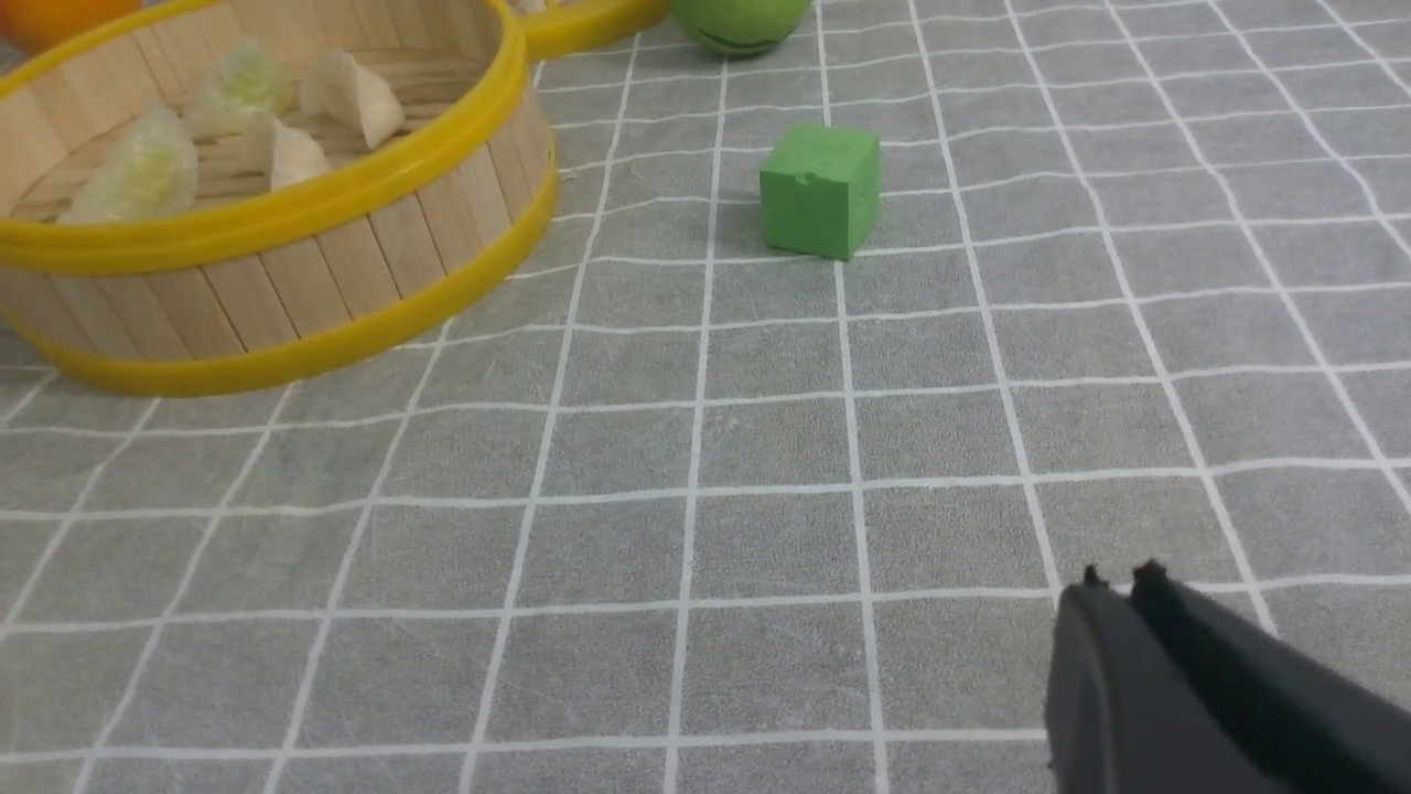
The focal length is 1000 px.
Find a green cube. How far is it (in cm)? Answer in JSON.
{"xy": [822, 189], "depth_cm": 35.8}
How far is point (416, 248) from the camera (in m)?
0.35
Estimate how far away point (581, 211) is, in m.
0.42
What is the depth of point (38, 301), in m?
0.34
